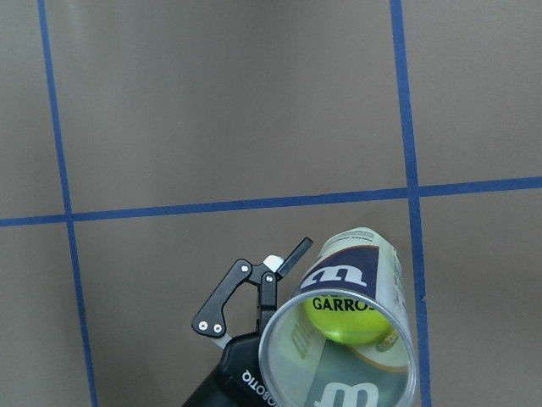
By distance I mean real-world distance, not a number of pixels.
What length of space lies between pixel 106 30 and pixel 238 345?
1.260 feet

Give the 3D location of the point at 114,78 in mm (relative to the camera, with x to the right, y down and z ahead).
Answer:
(-179, -142, 448)

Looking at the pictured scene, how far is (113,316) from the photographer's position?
481mm

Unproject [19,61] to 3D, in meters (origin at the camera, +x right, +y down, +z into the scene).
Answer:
(-0.313, -0.174, 0.483)

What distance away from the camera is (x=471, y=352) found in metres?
0.371

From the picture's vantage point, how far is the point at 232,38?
40.5cm

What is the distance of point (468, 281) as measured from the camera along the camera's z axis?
0.365 meters

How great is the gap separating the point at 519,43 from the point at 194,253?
14.73 inches

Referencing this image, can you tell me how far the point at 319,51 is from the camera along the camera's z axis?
38.2 centimetres

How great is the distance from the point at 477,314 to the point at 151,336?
35.7 centimetres

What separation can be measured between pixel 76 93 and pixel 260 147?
0.781 ft

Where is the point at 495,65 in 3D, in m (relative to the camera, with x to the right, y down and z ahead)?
(0.197, -0.120, 0.342)

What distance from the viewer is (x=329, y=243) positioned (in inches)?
12.89

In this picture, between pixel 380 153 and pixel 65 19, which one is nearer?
pixel 380 153

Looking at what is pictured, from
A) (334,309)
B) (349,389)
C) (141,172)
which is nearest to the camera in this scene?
(349,389)

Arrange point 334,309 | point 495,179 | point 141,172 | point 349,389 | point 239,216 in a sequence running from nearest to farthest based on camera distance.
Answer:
point 349,389
point 334,309
point 495,179
point 239,216
point 141,172

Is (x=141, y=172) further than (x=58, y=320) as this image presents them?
No

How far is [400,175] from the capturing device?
37.3cm

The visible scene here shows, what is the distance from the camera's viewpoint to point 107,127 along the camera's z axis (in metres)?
0.457

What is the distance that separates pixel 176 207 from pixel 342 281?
0.916 feet

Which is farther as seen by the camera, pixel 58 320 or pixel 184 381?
pixel 58 320

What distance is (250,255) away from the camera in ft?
1.388

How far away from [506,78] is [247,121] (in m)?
0.241
